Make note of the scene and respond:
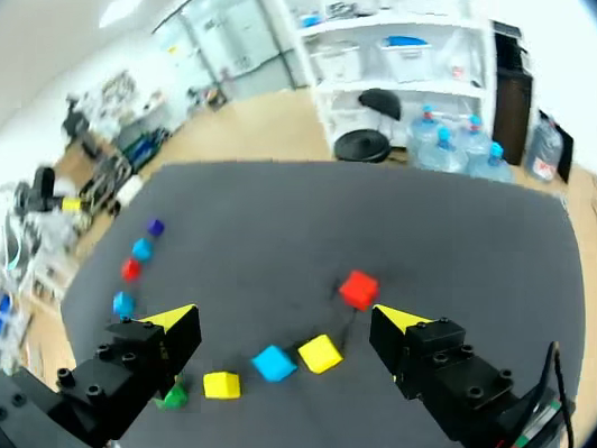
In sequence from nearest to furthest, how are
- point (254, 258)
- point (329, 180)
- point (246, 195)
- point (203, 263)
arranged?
point (254, 258) → point (203, 263) → point (329, 180) → point (246, 195)

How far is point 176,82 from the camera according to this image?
11.521 ft

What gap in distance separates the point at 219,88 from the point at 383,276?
14.006 ft

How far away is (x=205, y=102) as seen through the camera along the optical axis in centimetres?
356.7

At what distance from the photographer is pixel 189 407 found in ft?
0.73

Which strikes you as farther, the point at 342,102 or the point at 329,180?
the point at 342,102

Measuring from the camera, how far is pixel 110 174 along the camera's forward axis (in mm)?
2011

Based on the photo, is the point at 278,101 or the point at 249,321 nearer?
the point at 249,321

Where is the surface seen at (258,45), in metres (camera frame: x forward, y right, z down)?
(2.657, -0.553, -2.561)

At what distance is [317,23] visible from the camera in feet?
3.24

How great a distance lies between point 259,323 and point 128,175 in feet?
10.90

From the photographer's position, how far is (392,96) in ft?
3.12

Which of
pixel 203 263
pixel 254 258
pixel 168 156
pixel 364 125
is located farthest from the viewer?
pixel 168 156

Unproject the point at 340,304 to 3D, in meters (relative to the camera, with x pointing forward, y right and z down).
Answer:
(0.275, 0.052, 0.098)

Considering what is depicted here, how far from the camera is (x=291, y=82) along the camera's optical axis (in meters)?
3.04

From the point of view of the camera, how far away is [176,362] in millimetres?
75

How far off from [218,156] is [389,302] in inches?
93.98

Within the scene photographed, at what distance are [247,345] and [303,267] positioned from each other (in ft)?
0.43

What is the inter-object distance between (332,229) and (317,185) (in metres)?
0.11

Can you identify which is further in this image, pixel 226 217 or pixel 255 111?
pixel 255 111

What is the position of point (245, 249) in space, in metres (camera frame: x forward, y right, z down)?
(0.379, -0.087, 0.042)

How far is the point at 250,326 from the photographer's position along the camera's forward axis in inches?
11.32

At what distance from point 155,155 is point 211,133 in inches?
44.14
